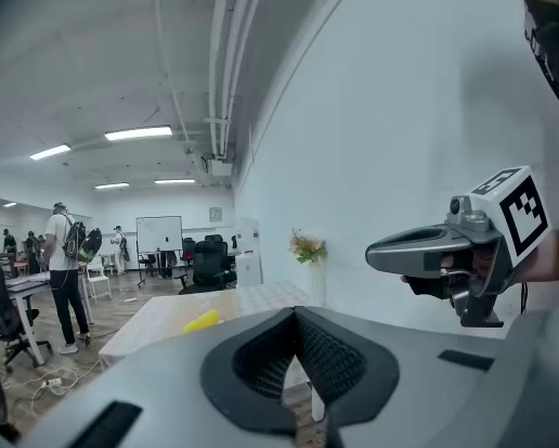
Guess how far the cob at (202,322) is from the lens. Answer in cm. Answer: 49.0 cm
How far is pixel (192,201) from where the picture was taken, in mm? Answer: 5161 mm
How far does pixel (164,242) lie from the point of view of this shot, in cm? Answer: 374.2 cm
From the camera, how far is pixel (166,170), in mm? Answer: 4528 mm
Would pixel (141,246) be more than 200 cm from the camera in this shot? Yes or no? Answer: yes
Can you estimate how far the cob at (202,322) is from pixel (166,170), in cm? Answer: 562.5 cm
